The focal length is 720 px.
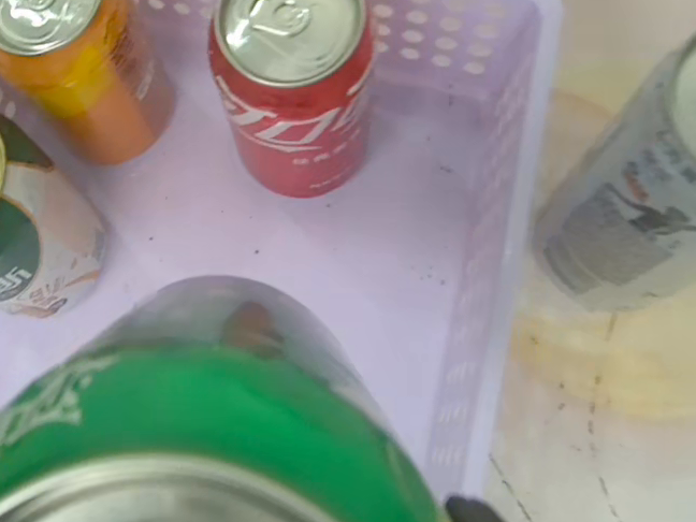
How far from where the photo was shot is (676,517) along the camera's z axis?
0.34 metres

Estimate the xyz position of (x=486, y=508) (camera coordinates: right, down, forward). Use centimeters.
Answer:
(1.4, 2.4, 8.9)

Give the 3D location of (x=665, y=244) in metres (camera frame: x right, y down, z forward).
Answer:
(0.096, -0.008, 0.259)

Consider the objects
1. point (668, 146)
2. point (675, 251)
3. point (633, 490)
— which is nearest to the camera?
point (668, 146)

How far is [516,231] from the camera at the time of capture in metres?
0.28

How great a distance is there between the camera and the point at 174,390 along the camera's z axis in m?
0.07

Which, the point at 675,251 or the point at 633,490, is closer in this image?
the point at 675,251

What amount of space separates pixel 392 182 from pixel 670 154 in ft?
0.51

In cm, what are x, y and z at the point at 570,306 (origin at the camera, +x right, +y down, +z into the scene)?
(9.3, 1.5, 35.8)

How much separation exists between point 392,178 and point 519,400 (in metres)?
0.10

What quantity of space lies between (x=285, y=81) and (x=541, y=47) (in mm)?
105

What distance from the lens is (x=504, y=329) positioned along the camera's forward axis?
0.27 meters

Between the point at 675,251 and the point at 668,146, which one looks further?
the point at 675,251

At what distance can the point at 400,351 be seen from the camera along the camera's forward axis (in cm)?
34.8

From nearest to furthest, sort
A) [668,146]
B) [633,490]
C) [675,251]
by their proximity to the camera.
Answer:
1. [668,146]
2. [675,251]
3. [633,490]

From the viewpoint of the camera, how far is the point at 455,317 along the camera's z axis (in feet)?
1.13

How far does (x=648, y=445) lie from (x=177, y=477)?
31.4 cm

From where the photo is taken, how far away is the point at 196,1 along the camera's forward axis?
1.158ft

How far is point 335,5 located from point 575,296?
161 millimetres

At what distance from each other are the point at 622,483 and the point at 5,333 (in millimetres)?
279

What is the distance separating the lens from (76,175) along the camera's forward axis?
0.36 m

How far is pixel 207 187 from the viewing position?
36.3cm
